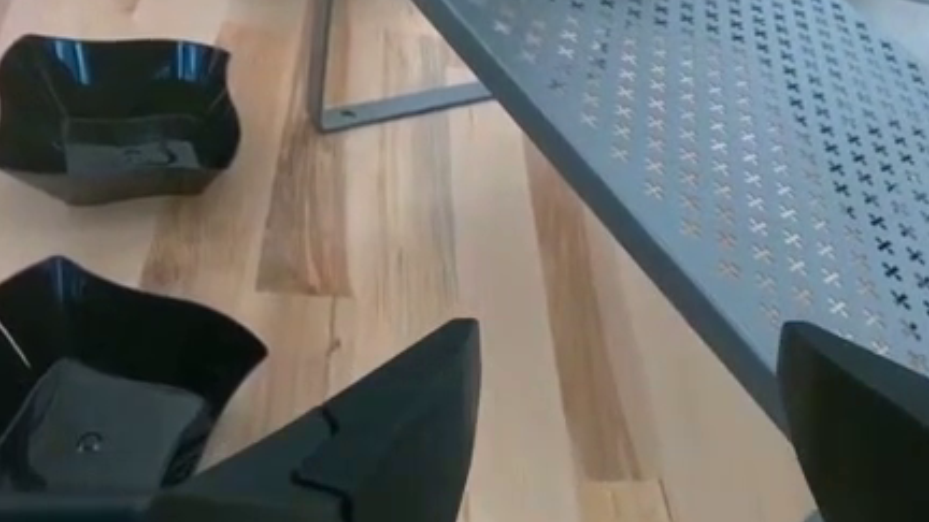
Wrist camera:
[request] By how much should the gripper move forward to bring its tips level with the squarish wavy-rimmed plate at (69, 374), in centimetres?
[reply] 12.0
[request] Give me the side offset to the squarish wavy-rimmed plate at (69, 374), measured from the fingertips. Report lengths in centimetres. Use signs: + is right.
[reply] -19.0
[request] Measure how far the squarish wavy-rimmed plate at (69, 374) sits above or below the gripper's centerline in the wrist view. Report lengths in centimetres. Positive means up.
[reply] -8.0
